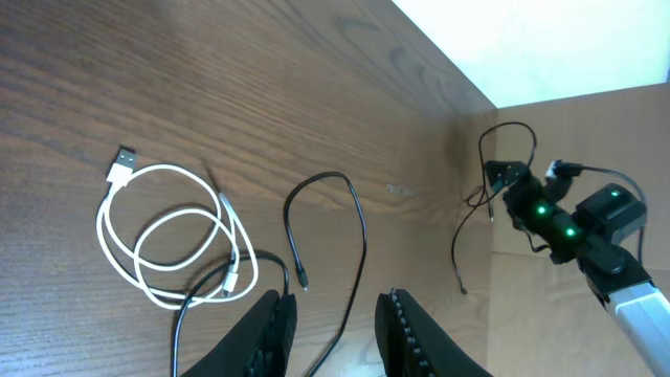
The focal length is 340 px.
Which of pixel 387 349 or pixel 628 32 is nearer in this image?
pixel 387 349

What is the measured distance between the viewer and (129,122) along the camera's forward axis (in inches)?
10.52

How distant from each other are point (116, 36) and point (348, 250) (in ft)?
1.14

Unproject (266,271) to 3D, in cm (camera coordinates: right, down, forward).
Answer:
(-7.7, 8.9, 36.7)

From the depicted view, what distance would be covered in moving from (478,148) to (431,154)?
26.7cm

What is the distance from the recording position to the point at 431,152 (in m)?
0.66

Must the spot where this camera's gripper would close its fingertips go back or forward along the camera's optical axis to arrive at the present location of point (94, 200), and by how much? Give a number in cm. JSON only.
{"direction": "forward", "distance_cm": 15.5}

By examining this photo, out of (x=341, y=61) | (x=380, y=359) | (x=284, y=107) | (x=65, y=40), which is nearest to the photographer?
(x=65, y=40)

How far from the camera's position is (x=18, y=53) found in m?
0.22

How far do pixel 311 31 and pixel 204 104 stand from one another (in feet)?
0.59

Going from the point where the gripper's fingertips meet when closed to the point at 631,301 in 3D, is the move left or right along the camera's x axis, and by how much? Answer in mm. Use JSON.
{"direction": "right", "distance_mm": 360}

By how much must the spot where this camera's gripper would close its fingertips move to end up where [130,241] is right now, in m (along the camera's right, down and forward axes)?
(-0.163, 0.008, 0.173)

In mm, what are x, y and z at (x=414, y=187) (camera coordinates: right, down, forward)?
(137, -2, 608)

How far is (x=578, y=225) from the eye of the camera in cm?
49.3

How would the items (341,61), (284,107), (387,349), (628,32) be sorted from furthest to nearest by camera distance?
(628,32) > (341,61) > (284,107) > (387,349)

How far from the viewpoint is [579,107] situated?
2.773 ft

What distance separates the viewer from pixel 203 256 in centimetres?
31.4

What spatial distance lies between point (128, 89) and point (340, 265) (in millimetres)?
314

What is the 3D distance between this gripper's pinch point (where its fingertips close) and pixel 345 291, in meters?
0.39

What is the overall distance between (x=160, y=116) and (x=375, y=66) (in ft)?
1.11

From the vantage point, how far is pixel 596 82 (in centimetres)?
78.2

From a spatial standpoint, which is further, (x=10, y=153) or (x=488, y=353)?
(x=488, y=353)

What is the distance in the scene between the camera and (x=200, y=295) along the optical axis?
1.022ft

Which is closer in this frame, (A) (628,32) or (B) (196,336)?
(B) (196,336)

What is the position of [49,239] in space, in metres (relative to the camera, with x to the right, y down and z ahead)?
(-0.197, 0.035, 0.231)

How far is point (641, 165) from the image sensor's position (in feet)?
2.48

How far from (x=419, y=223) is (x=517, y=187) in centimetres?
17.5
